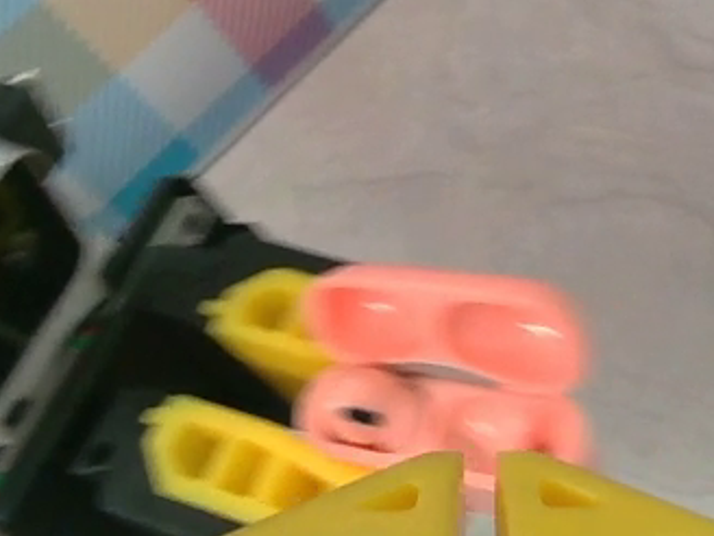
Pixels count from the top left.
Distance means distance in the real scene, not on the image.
Query: How far apart, point to point, are the point at column 109, row 166 and the point at column 353, row 521? Roughly is fine. Don't use digits.
Result: twenty-nine inches
Query: Who's closer to the camera, the point at column 353, row 521 or the point at column 120, row 286?
Result: the point at column 353, row 521
Query: Give the depth of the point at column 643, row 443 relative to the camera. Roughly is fine. Don't use digits.
Result: eighteen inches
